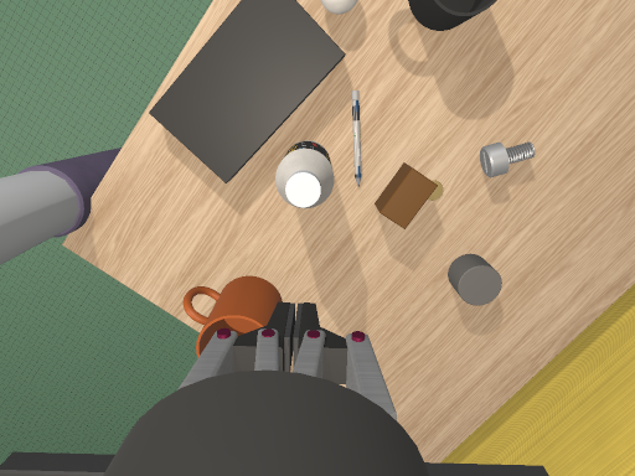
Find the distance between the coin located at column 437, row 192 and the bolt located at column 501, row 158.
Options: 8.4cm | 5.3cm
8.4cm
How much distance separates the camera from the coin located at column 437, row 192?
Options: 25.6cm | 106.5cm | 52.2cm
52.2cm
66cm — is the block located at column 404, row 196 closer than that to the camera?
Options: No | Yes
Yes
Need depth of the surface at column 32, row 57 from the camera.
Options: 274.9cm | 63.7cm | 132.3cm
132.3cm
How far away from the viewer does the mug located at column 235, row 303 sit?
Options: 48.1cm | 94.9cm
48.1cm
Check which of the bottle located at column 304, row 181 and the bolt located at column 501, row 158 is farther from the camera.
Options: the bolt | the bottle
the bolt
